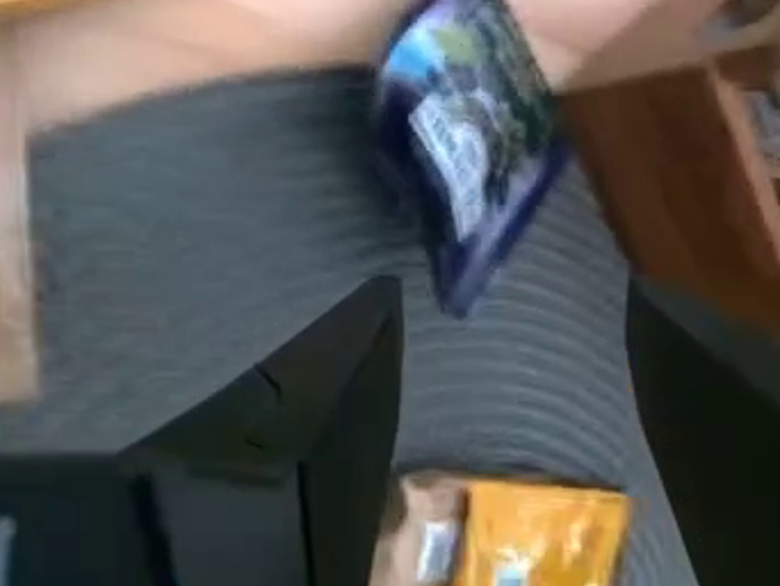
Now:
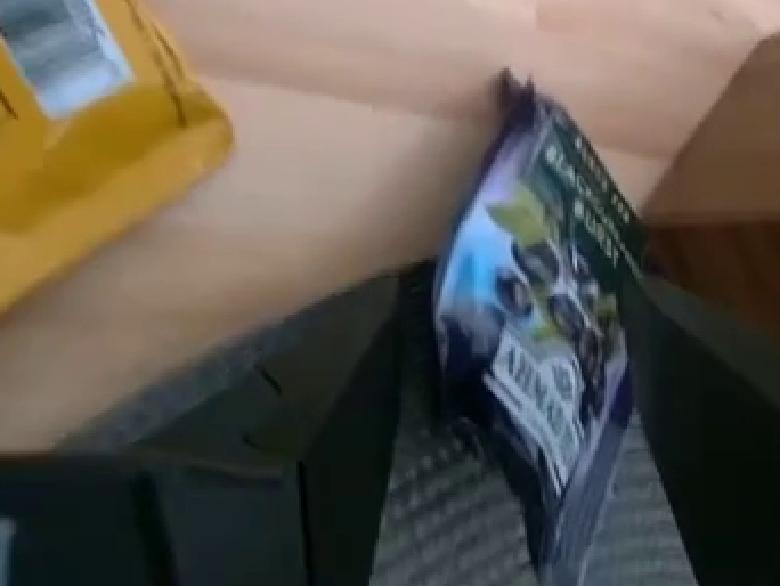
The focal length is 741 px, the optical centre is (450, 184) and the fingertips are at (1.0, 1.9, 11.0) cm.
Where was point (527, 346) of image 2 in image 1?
[444, 112]
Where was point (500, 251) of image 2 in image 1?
[434, 58]
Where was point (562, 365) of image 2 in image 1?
[471, 139]
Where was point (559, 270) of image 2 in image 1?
[478, 85]
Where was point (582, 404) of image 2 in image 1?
[486, 182]
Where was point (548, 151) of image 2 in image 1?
[481, 10]
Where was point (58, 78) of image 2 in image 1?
out of view
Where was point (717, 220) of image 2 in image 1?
[610, 83]
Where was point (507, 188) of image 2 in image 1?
[444, 21]
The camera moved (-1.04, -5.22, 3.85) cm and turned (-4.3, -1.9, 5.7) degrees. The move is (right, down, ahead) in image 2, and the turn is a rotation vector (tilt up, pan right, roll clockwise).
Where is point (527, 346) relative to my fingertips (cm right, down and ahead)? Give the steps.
Same point in image 1: (444, 112)
Lens distortion: small
Corrected for the turn = (444, 112) rotated by (4.3, 1.9, -5.7) degrees = (459, 55)
Disparity in y = 55 - 346 = -291 px
Pixels from centre = 55 - 184 = -129 px
Depth = (focal length * move down - pixels from centre * move ahead) / disparity = (741 * (-5.22) - (-129) * 3.85) / (-291) = (-3868.02 - (-496.65)) / (-291) = -3371.37 / (-291) = 11.6 cm
Right of the camera = (x - centre x) * depth / focal length = (527 - 450) * 11.6 / 741 = 1.2 cm
Down from the camera = (y - centre y) * depth / focal length = (346 - 184) * 11.6 / 741 = 2.5 cm
Offset = (right, down, depth) - fingertips = (1.2, 2.5, 11.6) - (1.0, 1.9, 11.0) = (0.2, 0.6, 0.6) cm
Would closing now pinch that exact spot? yes
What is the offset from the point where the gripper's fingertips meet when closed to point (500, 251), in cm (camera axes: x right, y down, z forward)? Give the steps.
Same point in image 1: (434, 58)
Lens distortion: small
Corrected for the turn = (434, 58) rotated by (4.3, 1.9, -5.7) degrees = (443, 1)
Disparity in y = 1 - 251 = -250 px
Pixels from centre = 1 - 184 = -183 px
Depth = (focal length * move down - pixels from centre * move ahead) / disparity = (741 * (-5.22) - (-183) * 3.85) / (-250) = (-3868.02 - (-704.55)) / (-250) = -3163.47 / (-250) = 12.7 cm
Right of the camera = (x - centre x) * depth / focal length = (500 - 450) * 12.7 / 741 = 0.9 cm
Down from the camera = (y - centre y) * depth / focal length = (251 - 184) * 12.7 / 741 = 1.1 cm
Offset = (right, down, depth) - fingertips = (0.9, 1.1, 12.7) - (1.0, 1.9, 11.0) = (-0.1, -0.8, 1.7) cm
Would closing now pinch that exact spot? no
